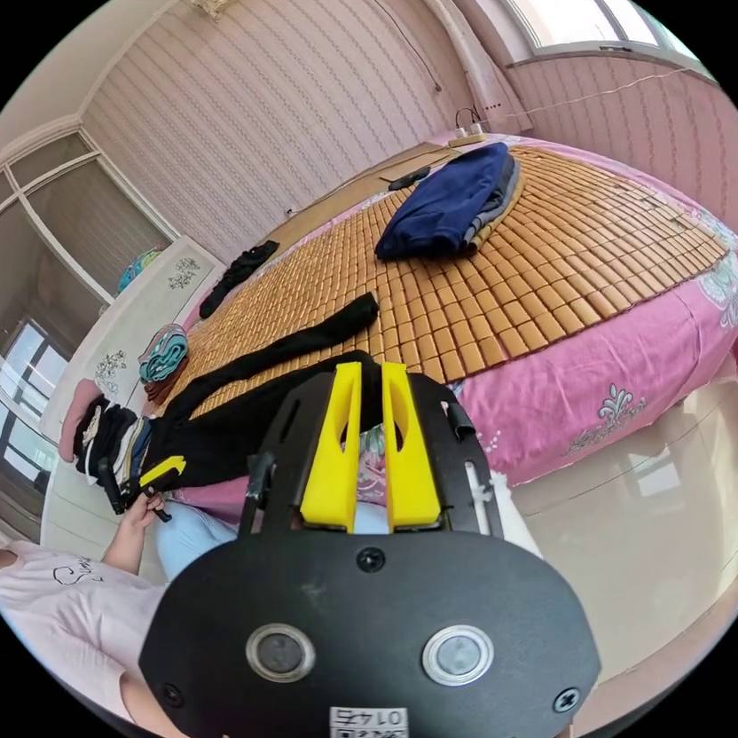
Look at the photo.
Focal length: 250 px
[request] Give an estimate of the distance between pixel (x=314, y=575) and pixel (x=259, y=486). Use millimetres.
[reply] 33
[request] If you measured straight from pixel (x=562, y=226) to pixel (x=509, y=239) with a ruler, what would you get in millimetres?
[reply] 100
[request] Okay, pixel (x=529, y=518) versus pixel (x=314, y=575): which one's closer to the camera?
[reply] pixel (x=314, y=575)
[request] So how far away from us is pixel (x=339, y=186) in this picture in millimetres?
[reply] 1479
